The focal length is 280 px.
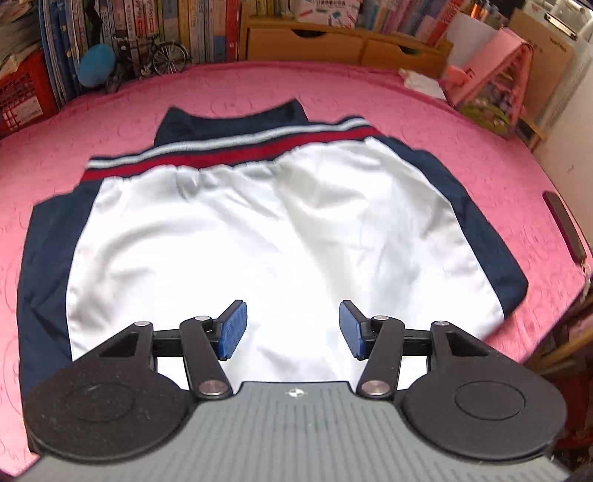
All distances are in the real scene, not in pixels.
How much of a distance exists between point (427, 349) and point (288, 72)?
489 millimetres

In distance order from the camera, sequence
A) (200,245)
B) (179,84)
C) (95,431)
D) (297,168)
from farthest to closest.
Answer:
1. (179,84)
2. (297,168)
3. (200,245)
4. (95,431)

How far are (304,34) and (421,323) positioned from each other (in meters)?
0.507

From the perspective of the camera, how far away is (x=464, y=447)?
0.033 meters

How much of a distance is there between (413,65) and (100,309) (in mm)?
701

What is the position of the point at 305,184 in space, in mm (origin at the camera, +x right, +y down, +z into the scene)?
(9, -49, 240)

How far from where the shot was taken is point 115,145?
28.6cm

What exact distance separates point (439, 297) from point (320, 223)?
5.04 inches

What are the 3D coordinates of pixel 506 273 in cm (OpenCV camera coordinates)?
(21.8, 3.5, 22.4)

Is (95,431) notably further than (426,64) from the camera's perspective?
No

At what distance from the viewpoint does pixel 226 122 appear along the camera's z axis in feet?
0.996

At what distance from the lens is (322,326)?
7.73 inches

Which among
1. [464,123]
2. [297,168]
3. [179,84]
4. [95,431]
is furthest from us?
[464,123]

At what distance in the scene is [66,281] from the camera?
14.9 centimetres

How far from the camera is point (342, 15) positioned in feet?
1.284

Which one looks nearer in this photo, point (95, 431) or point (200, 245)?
point (95, 431)

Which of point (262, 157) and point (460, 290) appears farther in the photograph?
point (262, 157)

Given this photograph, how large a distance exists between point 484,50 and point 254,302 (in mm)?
663

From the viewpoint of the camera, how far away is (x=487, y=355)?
62 millimetres

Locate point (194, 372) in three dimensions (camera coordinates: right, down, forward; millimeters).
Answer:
(-27, 36, 64)

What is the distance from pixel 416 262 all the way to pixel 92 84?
1.758 ft

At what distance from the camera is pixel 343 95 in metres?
0.415

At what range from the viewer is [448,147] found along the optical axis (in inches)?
15.27
